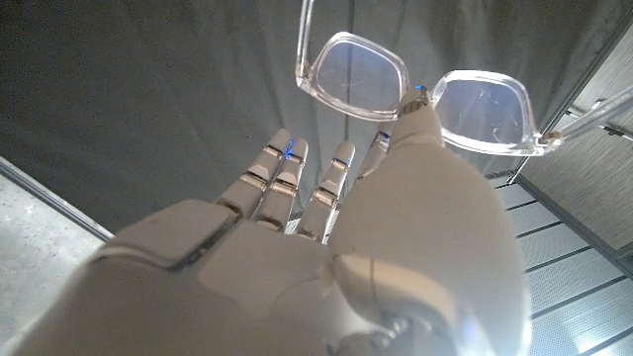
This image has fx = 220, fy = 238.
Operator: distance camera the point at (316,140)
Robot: 0.609m
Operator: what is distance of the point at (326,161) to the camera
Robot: 0.672m
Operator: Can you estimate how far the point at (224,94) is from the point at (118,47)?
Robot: 0.172m
